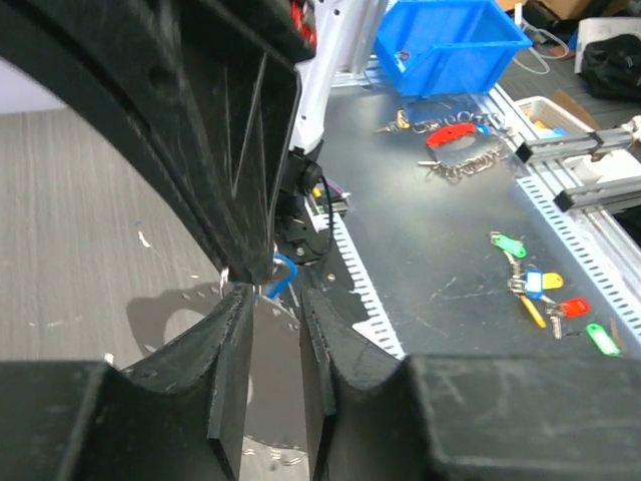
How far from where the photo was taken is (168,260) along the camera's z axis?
0.55 meters

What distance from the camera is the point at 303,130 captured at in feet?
1.55

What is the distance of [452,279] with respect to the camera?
62.5 centimetres

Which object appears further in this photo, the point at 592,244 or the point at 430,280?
the point at 592,244

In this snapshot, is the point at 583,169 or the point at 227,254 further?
the point at 583,169

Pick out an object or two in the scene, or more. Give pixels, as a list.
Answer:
- blue bin (448, 39)

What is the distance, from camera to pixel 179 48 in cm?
10.5

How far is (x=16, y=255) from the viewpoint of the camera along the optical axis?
1.680ft

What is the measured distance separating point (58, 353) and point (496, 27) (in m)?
0.93

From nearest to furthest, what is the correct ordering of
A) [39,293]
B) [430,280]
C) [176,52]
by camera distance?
[176,52] → [39,293] → [430,280]

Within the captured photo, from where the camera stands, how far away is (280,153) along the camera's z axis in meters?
0.16

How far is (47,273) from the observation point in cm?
50.8

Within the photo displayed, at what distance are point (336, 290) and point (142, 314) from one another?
0.810 feet

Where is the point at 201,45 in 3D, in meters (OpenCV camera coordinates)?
(-0.036, -0.058, 0.126)

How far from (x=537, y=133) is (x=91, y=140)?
0.79 m

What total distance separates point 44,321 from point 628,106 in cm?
299.8

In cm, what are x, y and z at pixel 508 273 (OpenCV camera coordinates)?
(27.0, 4.7, 65.2)

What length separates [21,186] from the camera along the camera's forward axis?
1.862 ft
